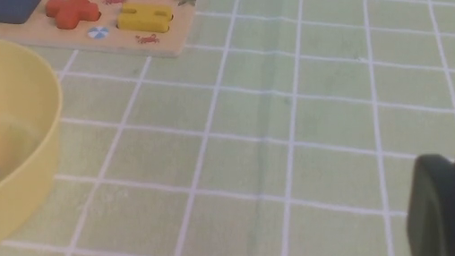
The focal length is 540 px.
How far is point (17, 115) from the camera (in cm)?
29.5
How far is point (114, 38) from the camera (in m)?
0.358
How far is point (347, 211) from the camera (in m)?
0.264
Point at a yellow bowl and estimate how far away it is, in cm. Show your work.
Location: (13, 93)
Edges: (13, 44), (13, 230)
Apparent size = 230 − 44 = 186 px
Actual size ≈ 9.5 cm
Distance = focal length × actual size / apparent size = 540 × 9.5 / 186 = 27.6 cm
